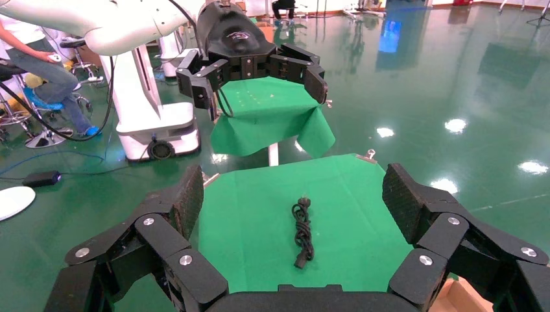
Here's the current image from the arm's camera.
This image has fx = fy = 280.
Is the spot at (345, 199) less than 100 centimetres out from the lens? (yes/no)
Yes.

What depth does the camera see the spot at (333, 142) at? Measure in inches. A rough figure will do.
Approximately 49 inches.

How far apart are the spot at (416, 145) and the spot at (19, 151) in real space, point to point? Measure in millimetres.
Approximately 2564 millimetres.

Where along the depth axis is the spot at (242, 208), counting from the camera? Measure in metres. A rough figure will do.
Approximately 0.72 metres.

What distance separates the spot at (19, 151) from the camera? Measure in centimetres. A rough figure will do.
Approximately 187 centimetres.

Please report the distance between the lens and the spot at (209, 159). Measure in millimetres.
Approximately 1698 millimetres.

